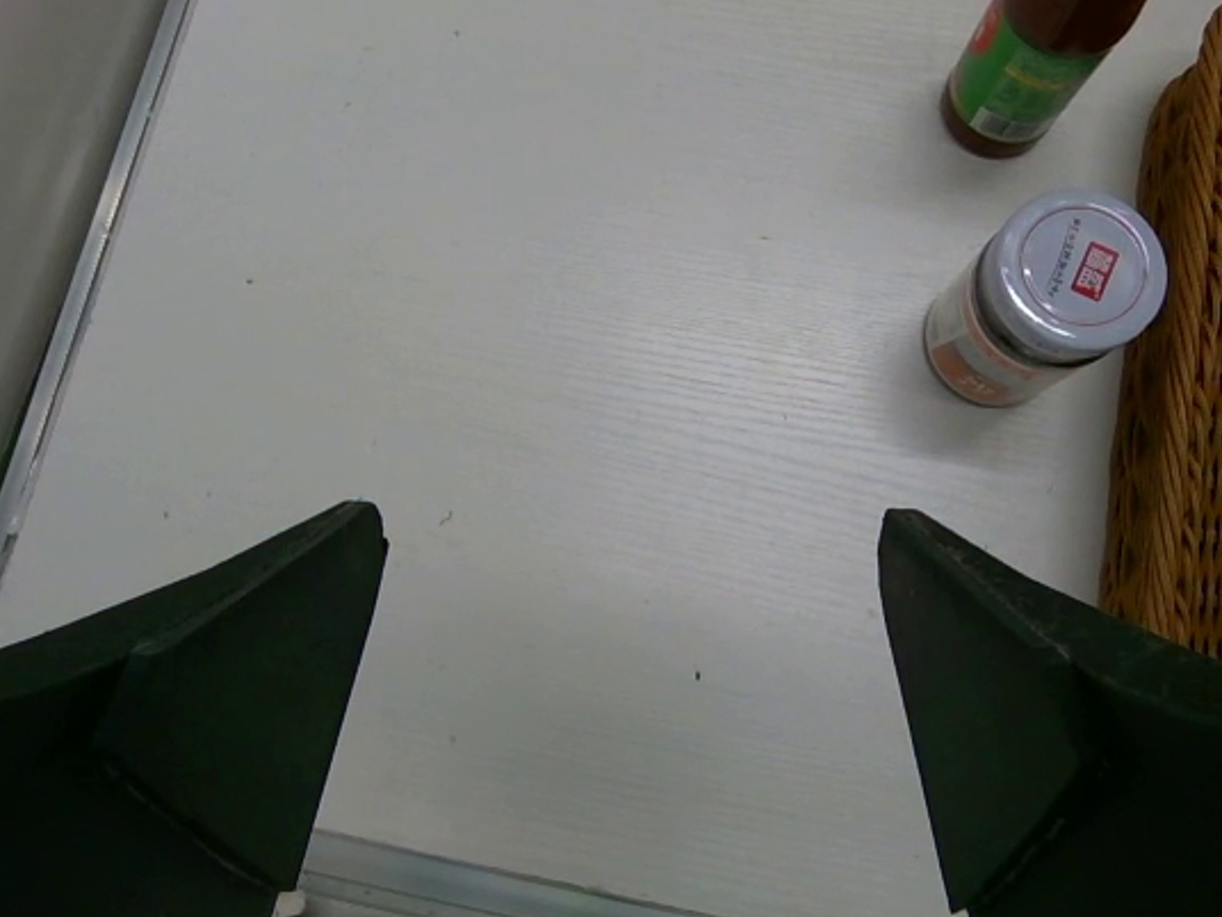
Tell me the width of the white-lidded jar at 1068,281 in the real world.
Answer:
5.5 centimetres
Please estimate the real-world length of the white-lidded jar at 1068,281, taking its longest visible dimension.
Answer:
10.1 centimetres
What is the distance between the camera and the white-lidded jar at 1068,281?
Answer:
31.5 centimetres
